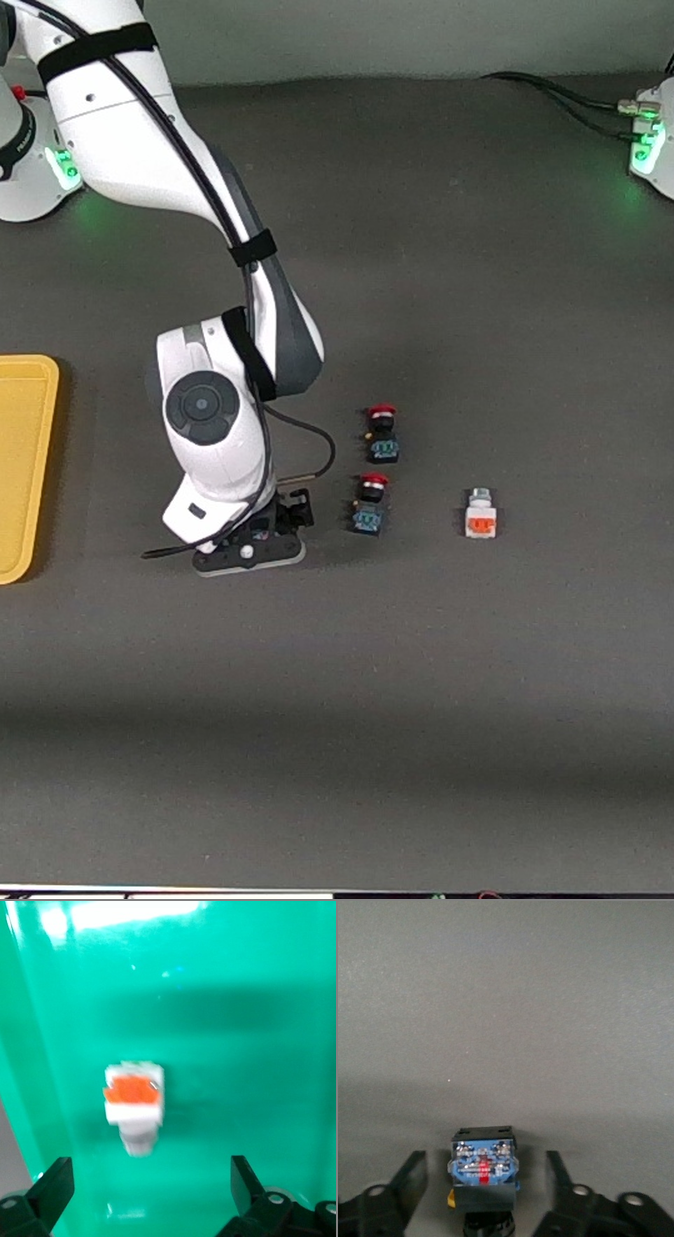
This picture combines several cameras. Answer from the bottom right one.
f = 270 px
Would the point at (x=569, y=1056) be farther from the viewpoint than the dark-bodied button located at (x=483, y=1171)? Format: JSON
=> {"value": true}
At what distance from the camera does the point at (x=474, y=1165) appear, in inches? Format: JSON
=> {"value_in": 5.6}
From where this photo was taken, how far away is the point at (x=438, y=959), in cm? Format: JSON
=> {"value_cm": 16.3}
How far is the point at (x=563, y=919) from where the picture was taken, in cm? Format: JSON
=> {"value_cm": 16.2}
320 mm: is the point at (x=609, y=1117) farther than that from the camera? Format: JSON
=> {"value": false}
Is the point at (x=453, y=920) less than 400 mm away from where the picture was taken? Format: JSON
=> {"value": true}
